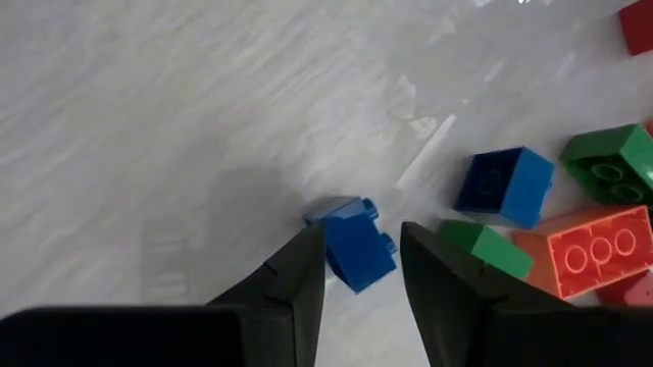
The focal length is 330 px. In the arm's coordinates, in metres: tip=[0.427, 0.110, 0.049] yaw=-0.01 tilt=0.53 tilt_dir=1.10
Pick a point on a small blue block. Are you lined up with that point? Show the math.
Small blue block: at (351, 243)
Going straight down, the gripper lands at: (344, 237)
Offset right in the image ~ 0.003 m
Offset up in the image ~ -0.003 m
Image right, in the arm's axes = (cos(yaw), sin(yaw)) = (cos(-0.01), sin(-0.01)) = (1.000, -0.010)
Image up, in the arm's axes = (-sin(yaw), cos(yaw)) = (0.010, 1.000)
Move = offset right * image right + offset up * image up = 0.003 * (1.000, -0.010) + (-0.003) * (0.010, 1.000) = (0.003, -0.003) m
Goal = tip + move = (0.427, 0.110) + (0.003, -0.003) = (0.430, 0.107) m
Distance to move = sqrt(0.003**2 + (-0.003)**2) = 0.004 m
Lined up (within 0.02 m)? 0.004 < 0.02, so yes
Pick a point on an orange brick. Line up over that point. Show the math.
Orange brick: at (582, 253)
Going straight down, the gripper lands at: (344, 237)
Offset right in the image ~ 0.124 m
Offset up in the image ~ -0.010 m
Image right, in the arm's axes = (cos(yaw), sin(yaw)) = (cos(-0.01), sin(-0.01)) = (1.000, -0.010)
Image up, in the arm's axes = (-sin(yaw), cos(yaw)) = (0.010, 1.000)
Move = offset right * image right + offset up * image up = 0.124 * (1.000, -0.010) + (-0.010) * (0.010, 1.000) = (0.124, -0.011) m
Goal = tip + move = (0.427, 0.110) + (0.124, -0.011) = (0.551, 0.099) m
Distance to move = sqrt(0.124**2 + (-0.011)**2) = 0.124 m
Lined up before moving (within 0.02 m)? 0.124 >= 0.02, so no
